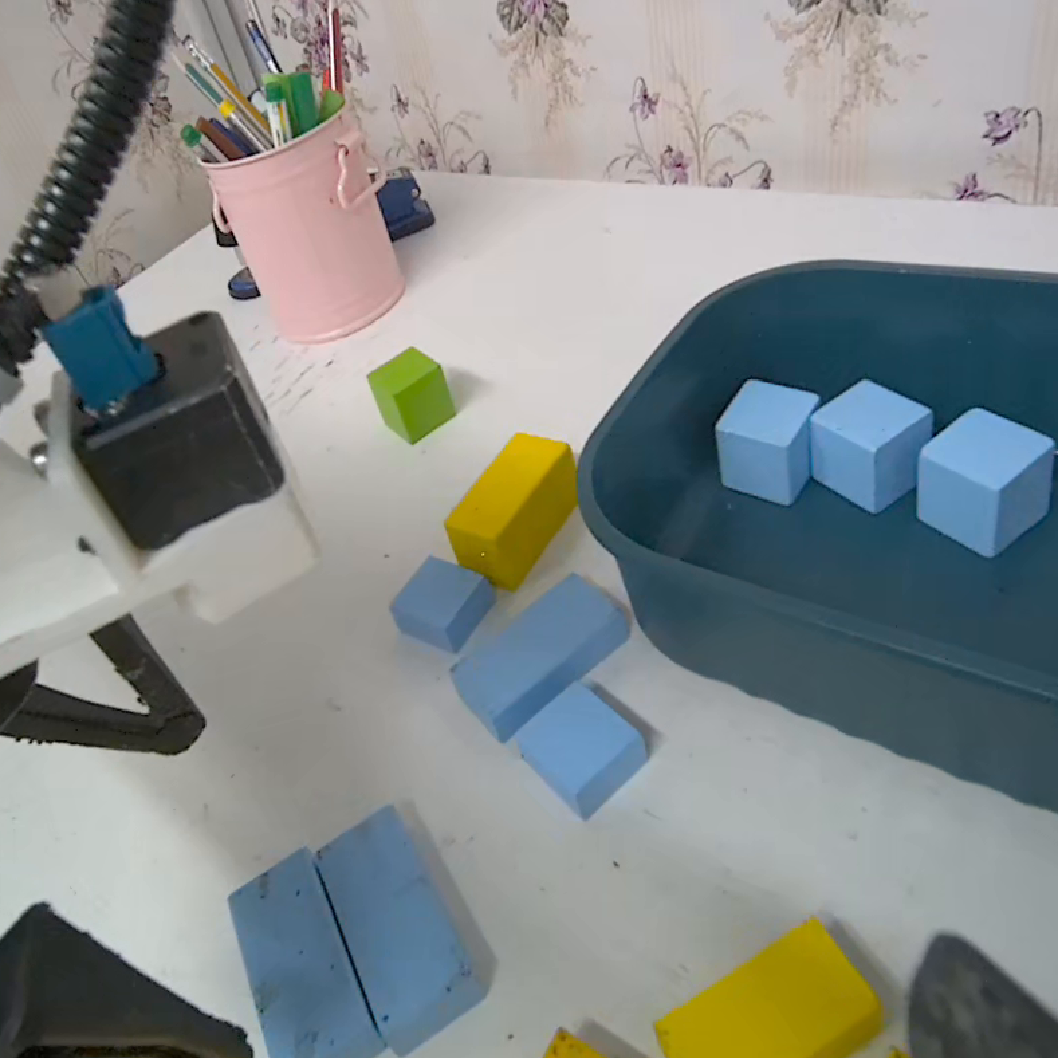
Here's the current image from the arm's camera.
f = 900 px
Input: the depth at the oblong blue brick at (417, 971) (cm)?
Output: 25.2
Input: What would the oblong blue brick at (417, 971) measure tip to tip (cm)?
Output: 6.2
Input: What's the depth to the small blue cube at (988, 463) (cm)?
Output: 30.8
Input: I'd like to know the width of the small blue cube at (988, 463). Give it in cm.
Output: 4.5
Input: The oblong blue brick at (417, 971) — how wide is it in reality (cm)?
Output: 3.0
